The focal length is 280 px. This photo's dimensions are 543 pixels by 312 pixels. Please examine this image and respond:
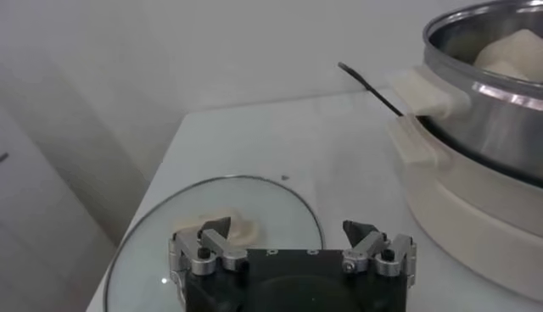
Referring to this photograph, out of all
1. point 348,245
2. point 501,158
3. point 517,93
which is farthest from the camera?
point 348,245

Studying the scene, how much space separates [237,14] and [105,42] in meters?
0.295

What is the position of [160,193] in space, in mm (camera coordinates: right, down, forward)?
(-193, 63, 478)

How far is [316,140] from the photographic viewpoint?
54.9 cm

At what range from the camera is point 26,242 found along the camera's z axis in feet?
1.774

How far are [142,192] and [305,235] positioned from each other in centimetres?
66.8

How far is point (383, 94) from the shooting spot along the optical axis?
0.664 meters

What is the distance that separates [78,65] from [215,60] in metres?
0.313

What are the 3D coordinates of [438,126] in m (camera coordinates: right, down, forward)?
(0.166, -0.031, 0.278)

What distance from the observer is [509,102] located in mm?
213

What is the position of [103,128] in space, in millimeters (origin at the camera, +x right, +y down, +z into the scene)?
(-443, -75, 727)

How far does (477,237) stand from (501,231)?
27mm

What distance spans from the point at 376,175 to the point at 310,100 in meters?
0.291

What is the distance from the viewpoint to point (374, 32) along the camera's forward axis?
60.0 cm

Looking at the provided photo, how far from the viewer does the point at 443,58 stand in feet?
0.826

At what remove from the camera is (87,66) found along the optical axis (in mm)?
630

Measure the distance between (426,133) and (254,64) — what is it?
17.52 inches

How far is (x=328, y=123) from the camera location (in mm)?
591

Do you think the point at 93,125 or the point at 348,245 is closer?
the point at 348,245

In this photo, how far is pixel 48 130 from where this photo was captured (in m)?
0.729

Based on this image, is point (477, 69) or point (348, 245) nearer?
point (477, 69)

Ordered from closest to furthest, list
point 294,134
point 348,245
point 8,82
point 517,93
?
point 517,93 → point 348,245 → point 294,134 → point 8,82

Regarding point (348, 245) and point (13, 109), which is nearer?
point (348, 245)
